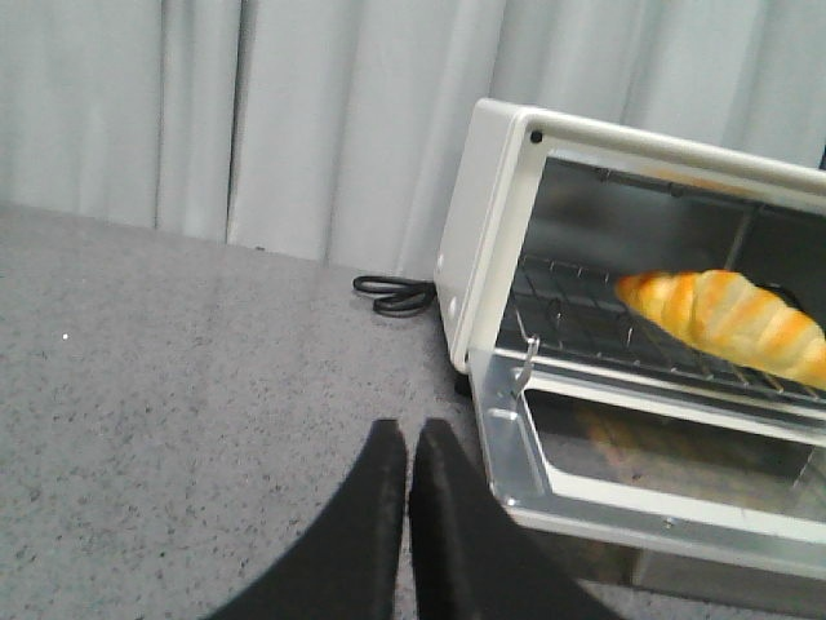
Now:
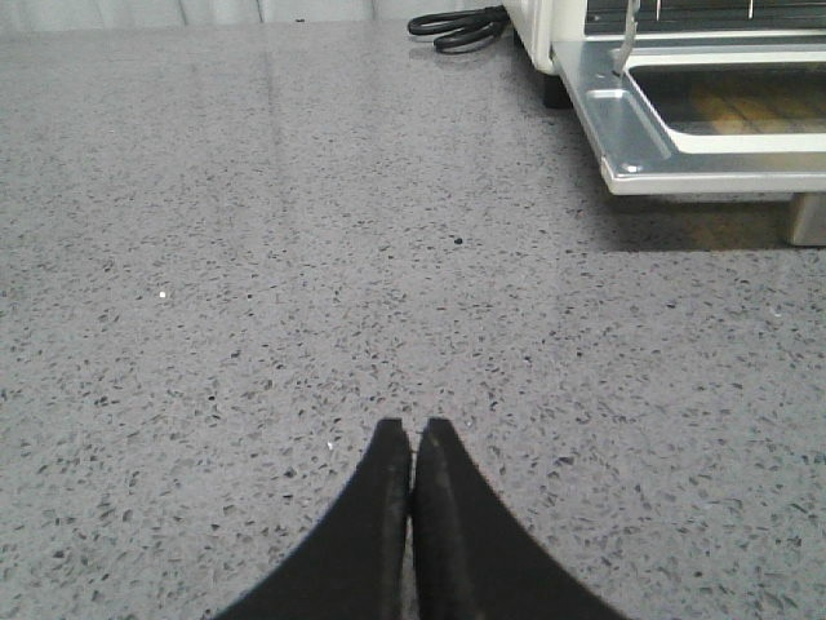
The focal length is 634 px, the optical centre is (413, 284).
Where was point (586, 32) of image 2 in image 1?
[496, 345]
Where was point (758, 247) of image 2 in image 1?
[605, 580]
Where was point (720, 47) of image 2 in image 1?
[597, 383]
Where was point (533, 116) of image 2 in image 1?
[444, 400]
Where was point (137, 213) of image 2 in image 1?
[72, 439]
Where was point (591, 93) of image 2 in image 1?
[491, 411]
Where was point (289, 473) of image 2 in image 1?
out of view
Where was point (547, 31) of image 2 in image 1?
[466, 340]
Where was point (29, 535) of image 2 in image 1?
out of view
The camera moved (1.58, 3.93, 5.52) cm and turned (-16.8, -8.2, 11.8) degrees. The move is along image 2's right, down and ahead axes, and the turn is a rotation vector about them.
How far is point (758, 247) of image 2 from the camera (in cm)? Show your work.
Same point in image 1: (605, 580)
Lens distortion: small
Corrected for the turn = (605, 580) rotated by (16.8, 8.2, -11.8) degrees = (727, 335)
Disparity in y = 335 - 247 = 88 px
Pixels from centre = 335 - 284 = 51 px
Depth = (focal length * move down - pixels from centre * move ahead) / disparity = (634 * 3.93 - 51 * 5.52) / 88 = (2491.62 - 281.52) / 88 = 2210.1 / 88 = 25.1 cm
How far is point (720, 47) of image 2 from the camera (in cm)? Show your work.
Same point in image 1: (597, 383)
Lens distortion: small
Corrected for the turn = (597, 383) rotated by (16.8, 8.2, -11.8) degrees = (700, 145)
Disparity in y = 145 - 47 = 98 px
Pixels from centre = 145 - 284 = -139 px
Depth = (focal length * move down - pixels from centre * move ahead) / disparity = (634 * 3.93 - (-139) * 5.52) / 98 = (2491.62 - (-767.28)) / 98 = 3258.9 / 98 = 33.3 cm
